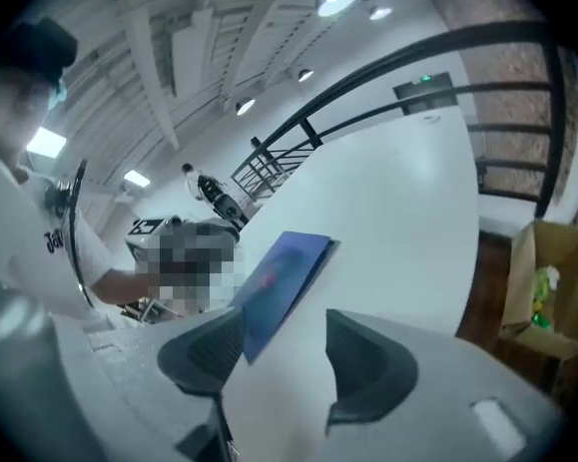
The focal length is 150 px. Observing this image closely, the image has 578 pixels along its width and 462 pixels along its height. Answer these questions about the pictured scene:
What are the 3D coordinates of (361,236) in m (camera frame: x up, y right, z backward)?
(-0.008, 0.101, -0.200)

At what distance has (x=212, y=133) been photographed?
3.88 meters

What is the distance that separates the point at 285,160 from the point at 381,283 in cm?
450.7

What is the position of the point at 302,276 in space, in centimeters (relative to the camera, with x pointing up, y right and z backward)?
(-6.6, 2.0, -21.1)

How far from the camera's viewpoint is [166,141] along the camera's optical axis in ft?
10.09

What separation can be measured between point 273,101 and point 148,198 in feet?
17.22

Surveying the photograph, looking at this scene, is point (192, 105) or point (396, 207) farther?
point (192, 105)

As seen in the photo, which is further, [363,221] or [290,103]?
[290,103]

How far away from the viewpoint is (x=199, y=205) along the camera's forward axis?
162.45 inches

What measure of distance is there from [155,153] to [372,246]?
16.965ft

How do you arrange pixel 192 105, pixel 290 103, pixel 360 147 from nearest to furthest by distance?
pixel 360 147 < pixel 192 105 < pixel 290 103

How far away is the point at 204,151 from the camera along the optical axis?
3.90 metres

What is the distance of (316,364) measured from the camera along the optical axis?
0.12 m

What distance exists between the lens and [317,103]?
0.78 metres

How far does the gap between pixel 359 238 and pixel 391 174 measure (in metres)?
0.15

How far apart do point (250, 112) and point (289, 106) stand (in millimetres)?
1627

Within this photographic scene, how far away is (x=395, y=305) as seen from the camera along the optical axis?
4.56 inches

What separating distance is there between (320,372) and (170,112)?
430.3cm

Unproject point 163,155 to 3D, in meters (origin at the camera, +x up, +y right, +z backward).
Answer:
(2.195, -3.556, -3.306)

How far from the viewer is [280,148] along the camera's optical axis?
4.80 m

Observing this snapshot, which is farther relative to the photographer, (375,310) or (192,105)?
(192,105)

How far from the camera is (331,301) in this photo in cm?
16.4

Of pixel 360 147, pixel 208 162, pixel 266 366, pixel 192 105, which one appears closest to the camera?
pixel 266 366
